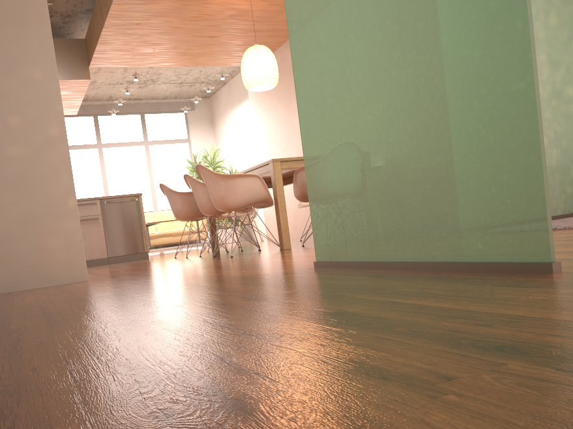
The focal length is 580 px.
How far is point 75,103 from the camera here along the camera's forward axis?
9.43m

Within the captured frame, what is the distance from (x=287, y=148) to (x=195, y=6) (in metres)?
2.63

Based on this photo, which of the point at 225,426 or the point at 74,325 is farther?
the point at 74,325

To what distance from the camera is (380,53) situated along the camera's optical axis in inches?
83.6

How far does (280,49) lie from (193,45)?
1303 millimetres

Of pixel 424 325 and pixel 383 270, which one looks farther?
pixel 383 270

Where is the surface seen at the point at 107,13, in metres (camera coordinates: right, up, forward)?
(-2.01, 2.24, 6.60)

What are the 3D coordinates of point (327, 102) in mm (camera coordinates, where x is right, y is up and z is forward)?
(172, 468, 2481)

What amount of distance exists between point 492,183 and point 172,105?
40.1 ft

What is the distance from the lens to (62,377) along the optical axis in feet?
3.16

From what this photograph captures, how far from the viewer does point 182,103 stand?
13.4 m

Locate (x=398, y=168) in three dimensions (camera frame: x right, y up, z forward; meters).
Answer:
(0.40, 0.16, 2.09)

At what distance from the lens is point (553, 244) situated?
154cm

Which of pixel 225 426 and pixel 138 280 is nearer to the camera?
pixel 225 426

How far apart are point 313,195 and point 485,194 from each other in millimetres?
1058

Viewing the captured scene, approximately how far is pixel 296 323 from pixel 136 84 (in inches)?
445

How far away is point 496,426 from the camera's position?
0.53 m

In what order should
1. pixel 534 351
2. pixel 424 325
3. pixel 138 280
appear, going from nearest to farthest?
pixel 534 351 < pixel 424 325 < pixel 138 280

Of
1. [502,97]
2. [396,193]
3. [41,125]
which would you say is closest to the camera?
[502,97]

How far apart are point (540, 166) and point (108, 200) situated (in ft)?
22.0

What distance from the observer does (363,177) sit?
7.52ft

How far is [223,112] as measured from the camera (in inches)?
511

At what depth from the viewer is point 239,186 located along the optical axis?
5086 millimetres
